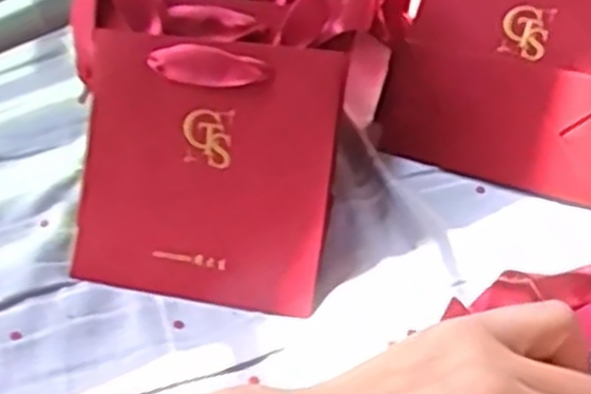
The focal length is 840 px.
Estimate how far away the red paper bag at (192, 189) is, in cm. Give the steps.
Endpoints: (223, 43), (197, 301)
Physical span ≈ 14.1 cm
Span in pixels = √((223 - 197)² + (301 - 43)²) = 259 px
Distance = focal length × physical span / span in pixels = 840 × 14.1 / 259 = 45.7 cm
